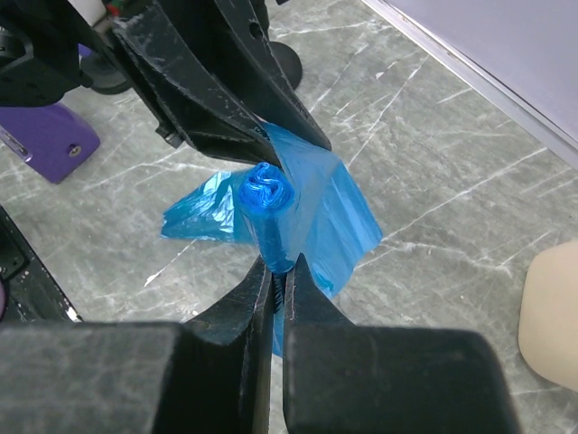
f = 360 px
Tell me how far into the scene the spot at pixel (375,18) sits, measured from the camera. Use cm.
63.2 cm
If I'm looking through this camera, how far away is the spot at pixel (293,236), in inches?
4.7 in
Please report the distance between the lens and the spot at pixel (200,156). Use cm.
58.5 cm
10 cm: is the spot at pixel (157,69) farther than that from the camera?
yep
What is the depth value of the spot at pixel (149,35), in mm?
158 mm
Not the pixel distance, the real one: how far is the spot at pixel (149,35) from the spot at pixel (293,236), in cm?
11.5 cm
